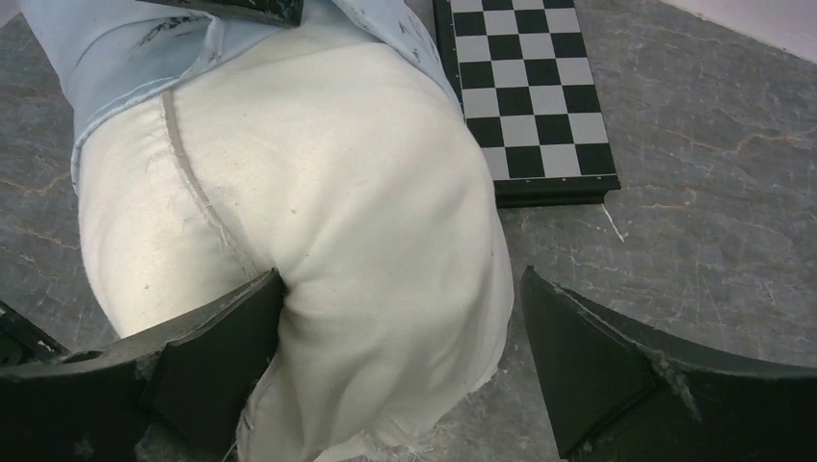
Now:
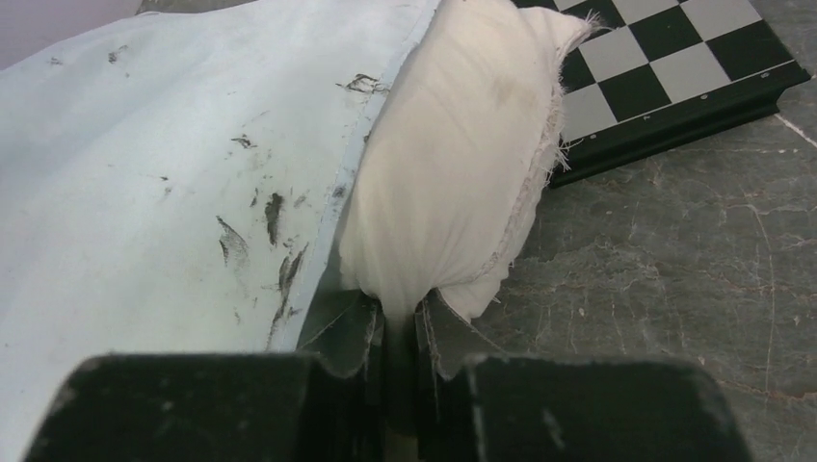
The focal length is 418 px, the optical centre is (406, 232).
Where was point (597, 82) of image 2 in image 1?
[505, 146]
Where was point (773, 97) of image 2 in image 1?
[601, 193]
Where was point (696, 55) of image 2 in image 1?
[567, 150]
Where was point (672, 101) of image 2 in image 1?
[546, 176]
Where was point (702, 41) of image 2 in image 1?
[573, 143]
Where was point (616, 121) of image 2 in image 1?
[509, 177]
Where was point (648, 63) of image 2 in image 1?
[539, 145]
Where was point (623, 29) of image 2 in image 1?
[530, 116]
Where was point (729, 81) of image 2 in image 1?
[580, 174]
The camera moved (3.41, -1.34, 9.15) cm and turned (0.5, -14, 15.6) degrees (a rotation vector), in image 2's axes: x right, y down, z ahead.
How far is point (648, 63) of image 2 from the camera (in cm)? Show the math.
Same point in image 1: (539, 145)
Lens distortion: small
Corrected for the turn = (539, 145) rotated by (-0.5, 14, -15.6) degrees = (629, 89)
Shift in y = 89 - 63 = 26 px
Pixels from centre = 89 - 232 = -143 px
Depth = (focal length × move down - pixels from centre × move ahead) / shift = (418 × (-1.34) - (-143) × 9.15) / 26 = (-560.12 - (-1308.45)) / 26 = 748.33 / 26 = 28.8 cm
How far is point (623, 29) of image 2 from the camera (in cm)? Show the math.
Same point in image 1: (530, 116)
Lens distortion: small
Corrected for the turn = (530, 116) rotated by (-0.5, 14, -15.6) degrees = (609, 62)
Shift in y = 62 - 29 = 33 px
Pixels from centre = 62 - 232 = -170 px
Depth = (focal length × move down - pixels from centre × move ahead) / shift = (418 × (-1.34) - (-170) × 9.15) / 33 = (-560.12 - (-1555.5)) / 33 = 995.38 / 33 = 30.2 cm
